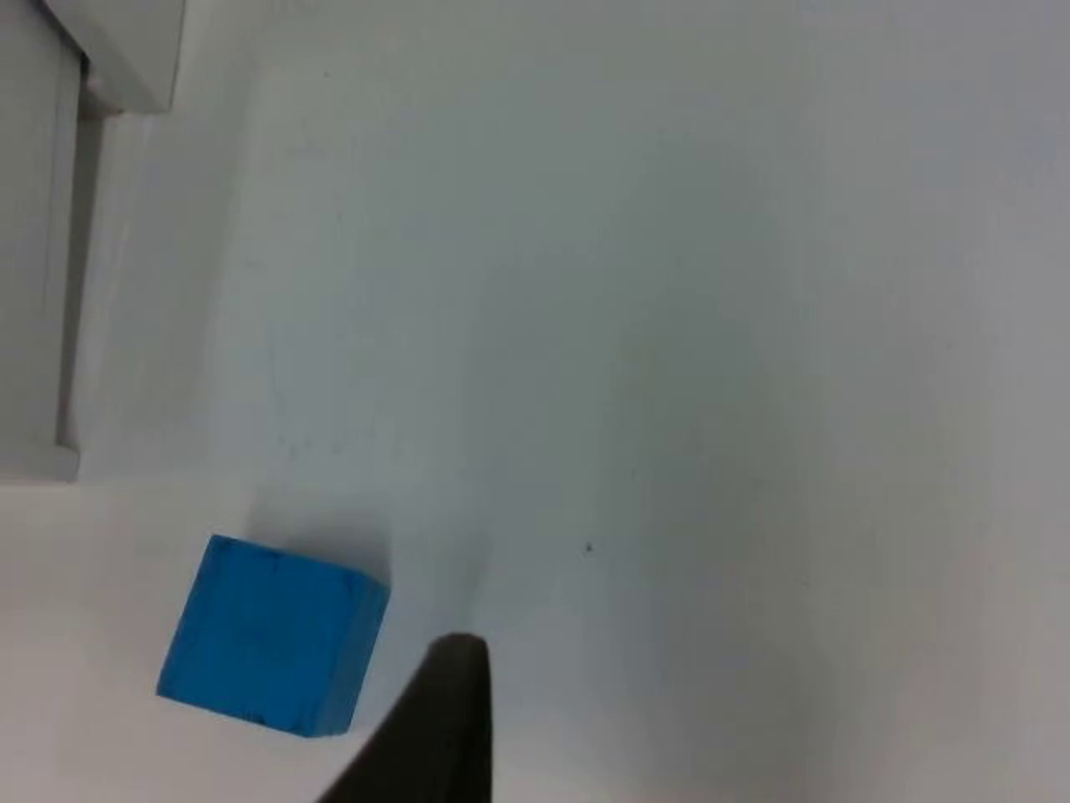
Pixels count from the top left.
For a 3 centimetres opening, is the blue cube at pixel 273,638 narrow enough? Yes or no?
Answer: No
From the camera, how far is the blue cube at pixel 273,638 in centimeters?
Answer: 30 centimetres
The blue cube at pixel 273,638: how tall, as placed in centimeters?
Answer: 5 centimetres
